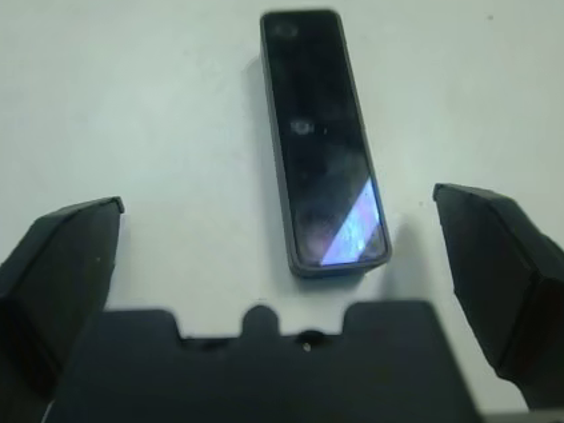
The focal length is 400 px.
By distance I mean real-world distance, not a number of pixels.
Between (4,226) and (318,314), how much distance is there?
9.9cm

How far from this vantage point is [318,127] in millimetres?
119

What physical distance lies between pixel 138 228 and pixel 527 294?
0.337 feet

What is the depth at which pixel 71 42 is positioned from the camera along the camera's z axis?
14.2 cm

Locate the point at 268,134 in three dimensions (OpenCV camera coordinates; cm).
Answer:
(-0.5, -2.7, 13.6)

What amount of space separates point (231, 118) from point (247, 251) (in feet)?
0.156

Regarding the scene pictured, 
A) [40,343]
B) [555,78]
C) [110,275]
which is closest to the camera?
[40,343]

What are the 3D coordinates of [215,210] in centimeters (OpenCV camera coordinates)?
(-2.1, 0.0, 12.5)

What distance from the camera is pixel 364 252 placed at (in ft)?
0.353

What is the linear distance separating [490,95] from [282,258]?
99 mm

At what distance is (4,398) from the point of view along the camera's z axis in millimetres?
70

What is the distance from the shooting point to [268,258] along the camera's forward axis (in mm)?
121

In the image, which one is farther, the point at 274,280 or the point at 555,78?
the point at 555,78

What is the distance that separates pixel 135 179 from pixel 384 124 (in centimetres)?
8.7

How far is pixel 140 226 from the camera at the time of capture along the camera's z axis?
0.399 ft

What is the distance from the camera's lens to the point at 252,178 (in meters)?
0.130

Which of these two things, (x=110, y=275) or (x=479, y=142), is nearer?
(x=110, y=275)

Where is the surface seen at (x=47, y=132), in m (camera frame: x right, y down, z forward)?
(-0.078, -0.026, 0.130)

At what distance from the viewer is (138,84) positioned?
5.45 inches

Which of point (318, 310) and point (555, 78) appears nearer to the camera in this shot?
point (318, 310)

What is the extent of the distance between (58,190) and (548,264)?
0.132 metres

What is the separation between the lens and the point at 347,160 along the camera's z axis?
116mm

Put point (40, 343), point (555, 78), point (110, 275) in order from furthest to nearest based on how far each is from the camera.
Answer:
point (555, 78), point (110, 275), point (40, 343)
